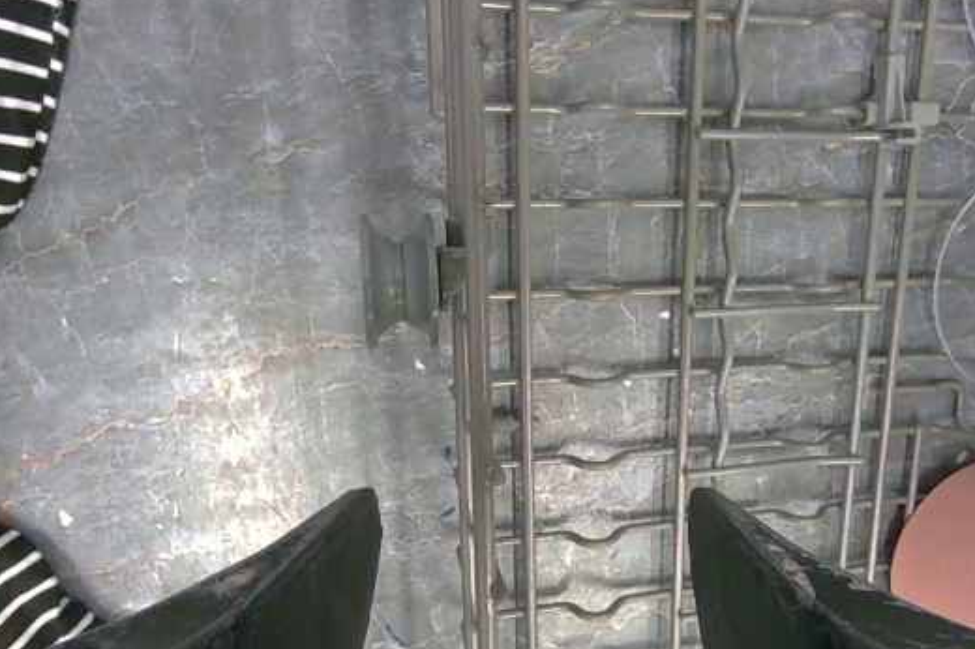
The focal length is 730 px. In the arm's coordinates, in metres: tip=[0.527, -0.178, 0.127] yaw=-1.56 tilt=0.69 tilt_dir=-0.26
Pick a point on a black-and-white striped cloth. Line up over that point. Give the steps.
Black-and-white striped cloth: pixel (2, 14)
Where the gripper would land: (470, 404)
Gap right in the image ≈ -0.120 m
Gap up in the image ≈ 0.112 m
Image right, in the arm's axes = (cos(yaw), sin(yaw)) = (cos(-1.56), sin(-1.56)) = (0.011, -1.000)
Image up, in the arm's axes = (-sin(yaw), cos(yaw)) = (1.000, 0.011)
Move = gap right × image right + gap up × image up = -0.120 × (0.011, -1.000) + 0.112 × (1.000, 0.011) = (0.111, 0.121) m
Goal = tip + move = (0.527, -0.178) + (0.111, 0.121) = (0.638, -0.057) m
Length of the move = √(0.111² + 0.121²) = 0.164 m
Already lined up (within 0.02 m)? 0.164 ≥ 0.02, so no
